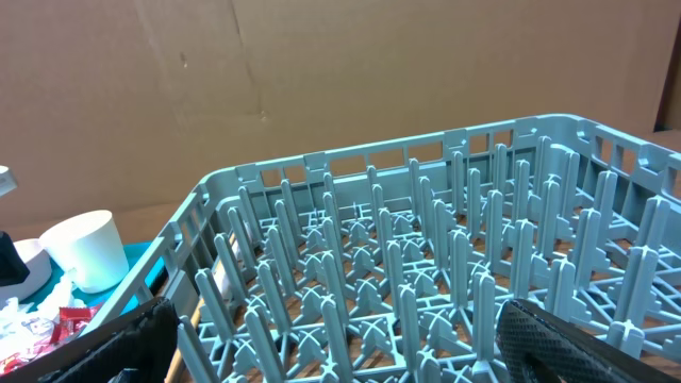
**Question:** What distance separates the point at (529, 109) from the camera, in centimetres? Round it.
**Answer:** About 59 centimetres

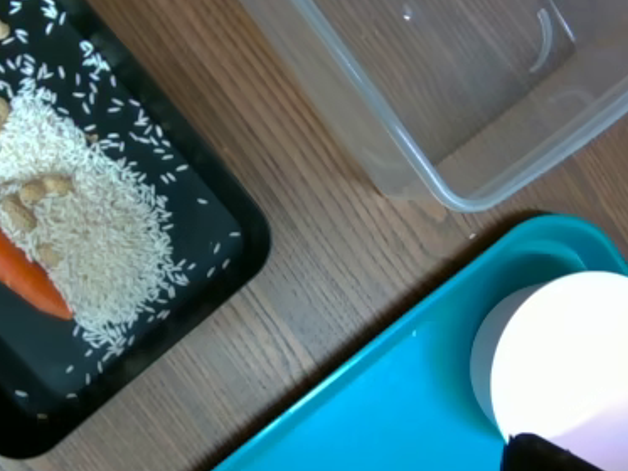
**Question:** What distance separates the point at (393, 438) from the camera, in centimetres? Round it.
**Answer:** About 34 centimetres

